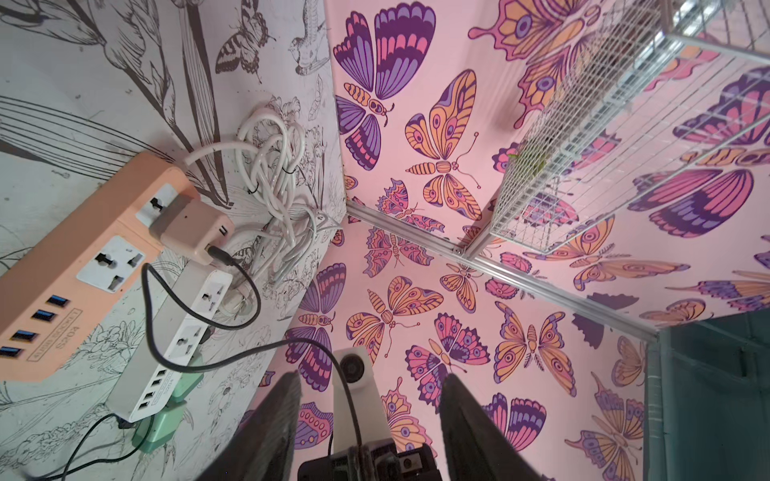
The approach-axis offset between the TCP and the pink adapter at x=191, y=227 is 13.3 cm.
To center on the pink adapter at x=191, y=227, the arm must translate left.
